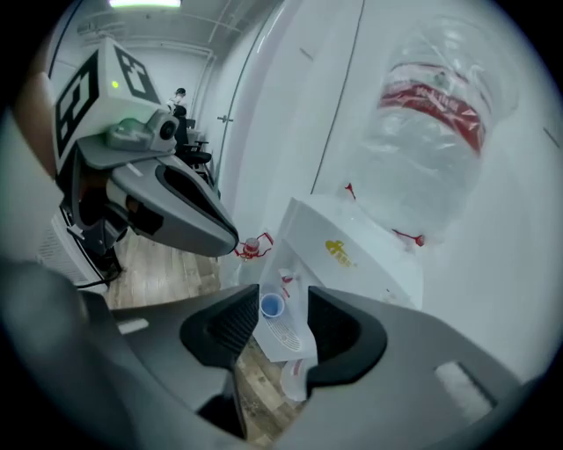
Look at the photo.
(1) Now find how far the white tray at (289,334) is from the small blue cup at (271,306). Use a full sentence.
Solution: The real-world distance between the small blue cup at (271,306) and the white tray at (289,334) is approximately 4.4 inches.
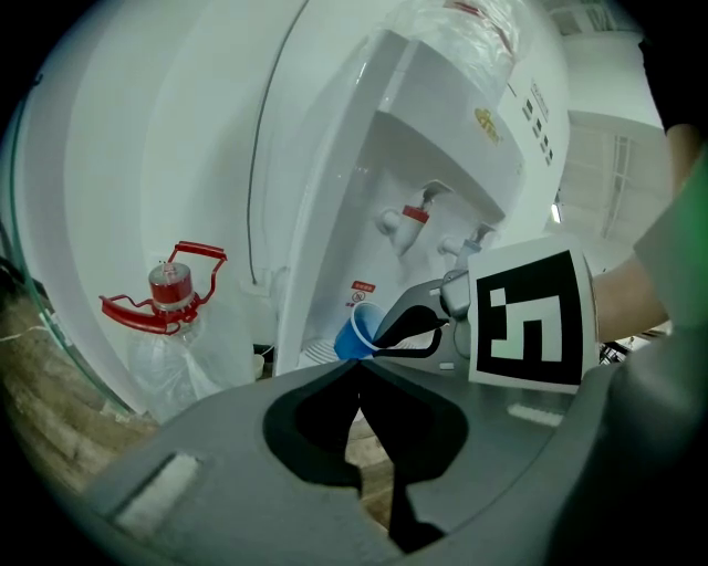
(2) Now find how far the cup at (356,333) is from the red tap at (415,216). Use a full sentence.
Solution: The real-world distance between the red tap at (415,216) and the cup at (356,333) is approximately 5.4 inches.
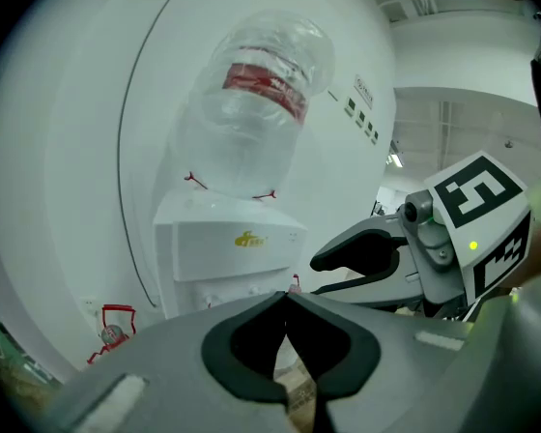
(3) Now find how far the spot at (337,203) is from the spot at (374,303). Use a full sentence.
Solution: The real-world distance between the spot at (374,303) and the spot at (337,203) is approximately 32.5 inches.
